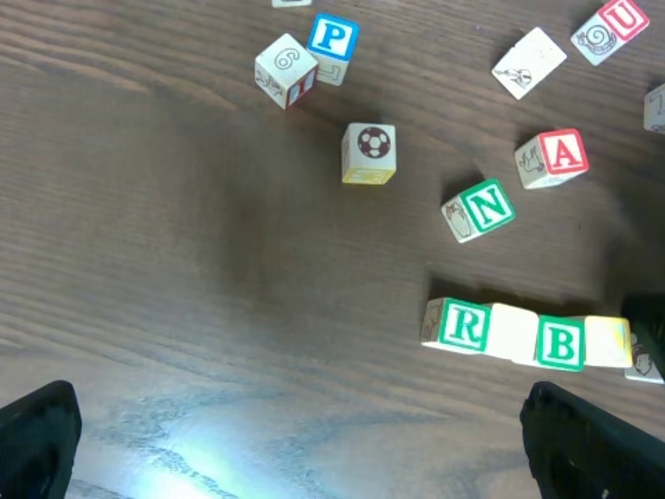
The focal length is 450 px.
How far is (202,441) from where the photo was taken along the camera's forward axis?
0.27 m

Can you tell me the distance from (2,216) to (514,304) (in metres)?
0.34

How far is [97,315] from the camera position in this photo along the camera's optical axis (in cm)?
26.8

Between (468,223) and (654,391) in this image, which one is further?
(654,391)

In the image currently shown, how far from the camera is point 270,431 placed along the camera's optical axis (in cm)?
27.3

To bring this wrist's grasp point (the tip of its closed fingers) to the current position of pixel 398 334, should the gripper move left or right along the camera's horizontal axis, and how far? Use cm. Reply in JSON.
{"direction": "right", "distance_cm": 5.1}

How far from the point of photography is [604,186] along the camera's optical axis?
343mm

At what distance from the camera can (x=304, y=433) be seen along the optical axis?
0.905 feet

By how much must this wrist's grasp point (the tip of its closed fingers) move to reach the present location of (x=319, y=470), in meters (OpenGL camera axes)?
(0.000, -0.101, -0.179)

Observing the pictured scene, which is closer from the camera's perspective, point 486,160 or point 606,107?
point 486,160

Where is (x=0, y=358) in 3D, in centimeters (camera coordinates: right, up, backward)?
(-20.0, -6.6, -25.4)

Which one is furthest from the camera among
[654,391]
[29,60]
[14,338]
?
[654,391]

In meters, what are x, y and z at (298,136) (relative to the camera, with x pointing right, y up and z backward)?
(-0.024, 0.078, -0.312)

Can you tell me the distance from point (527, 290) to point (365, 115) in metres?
0.17

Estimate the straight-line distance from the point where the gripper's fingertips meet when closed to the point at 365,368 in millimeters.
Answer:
201

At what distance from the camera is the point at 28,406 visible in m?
0.08

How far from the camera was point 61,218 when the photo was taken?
0.28 meters

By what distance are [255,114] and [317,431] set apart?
213 millimetres

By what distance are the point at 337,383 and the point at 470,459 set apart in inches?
3.81

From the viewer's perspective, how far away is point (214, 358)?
0.28 meters

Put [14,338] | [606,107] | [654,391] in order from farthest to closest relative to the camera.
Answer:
[606,107], [654,391], [14,338]

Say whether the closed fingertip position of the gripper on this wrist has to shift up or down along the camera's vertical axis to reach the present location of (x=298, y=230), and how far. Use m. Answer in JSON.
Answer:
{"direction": "up", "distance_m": 0.046}

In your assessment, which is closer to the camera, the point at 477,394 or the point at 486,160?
the point at 477,394

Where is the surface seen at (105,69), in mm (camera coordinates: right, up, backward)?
(-157, 124, -298)

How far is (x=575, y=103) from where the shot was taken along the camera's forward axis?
353 millimetres

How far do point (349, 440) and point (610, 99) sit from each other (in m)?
0.32

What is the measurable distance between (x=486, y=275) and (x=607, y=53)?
19.5cm
